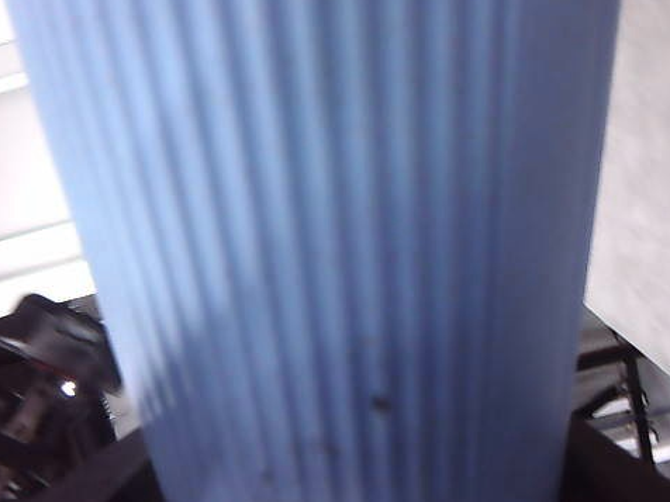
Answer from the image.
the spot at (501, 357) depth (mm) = 73
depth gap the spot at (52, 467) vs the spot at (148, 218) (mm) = 226
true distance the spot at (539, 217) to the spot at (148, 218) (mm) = 42
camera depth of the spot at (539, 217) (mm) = 68
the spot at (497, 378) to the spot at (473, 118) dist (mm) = 31
